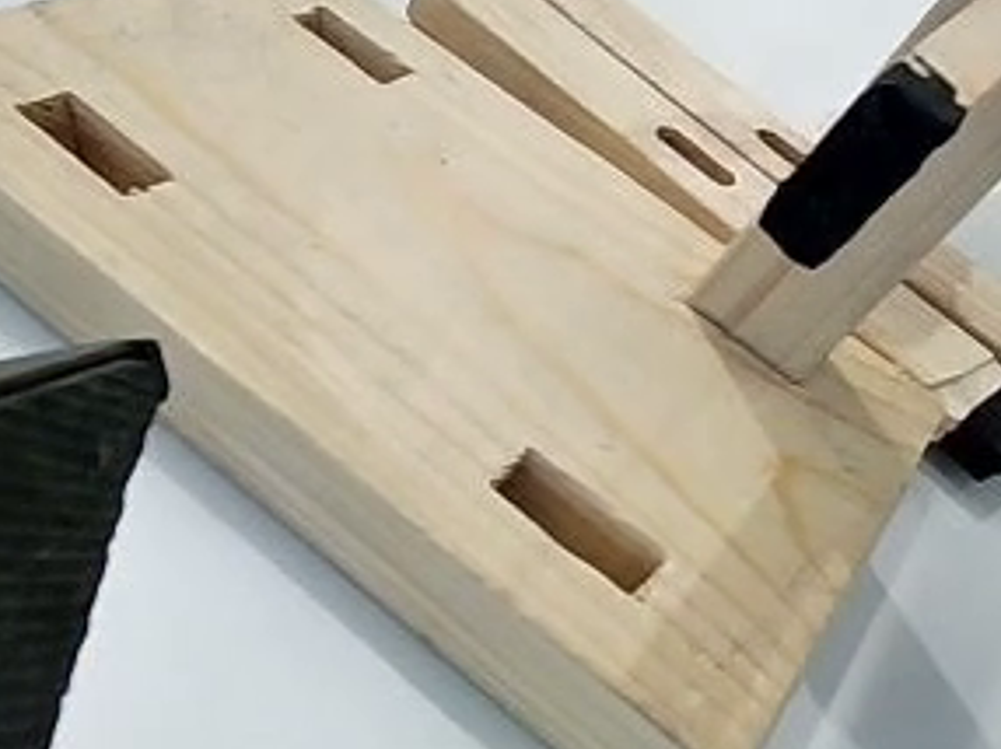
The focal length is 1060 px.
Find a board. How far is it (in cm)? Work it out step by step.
Pixel: (341, 264)
Endpoints: (62, 0), (820, 637)
Span in pixels = √((820 − 62)² + (637 − 0)²) = 990 px
Real span ≈ 23.2 cm
Distance = focal length × real span ÷ span in pixels = 1060 × 23.2 ÷ 990 = 24.8 cm
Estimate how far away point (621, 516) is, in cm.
21.0
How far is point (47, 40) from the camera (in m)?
0.25
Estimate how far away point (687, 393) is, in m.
0.24
